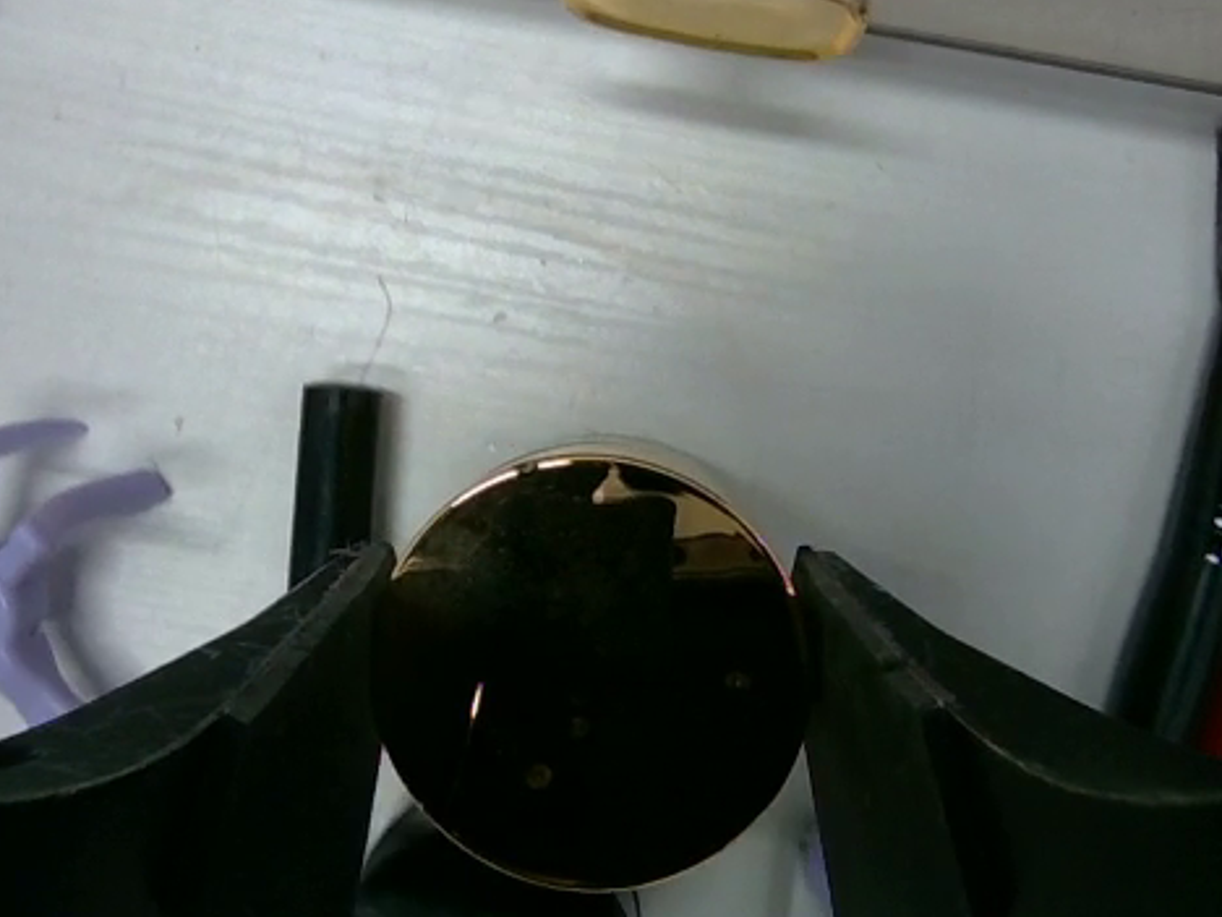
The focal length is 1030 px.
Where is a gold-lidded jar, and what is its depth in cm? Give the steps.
Location: (591, 698)
Endpoints: (435, 517), (743, 826)
Span in the image = √((743 - 435)² + (826 - 517)²) = 436 px
Real span ≈ 5.7 cm
Distance = focal length · real span / span in the image = 1030 · 5.7 / 436 = 13.5 cm
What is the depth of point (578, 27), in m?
0.170
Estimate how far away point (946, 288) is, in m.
0.169
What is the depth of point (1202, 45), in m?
0.148
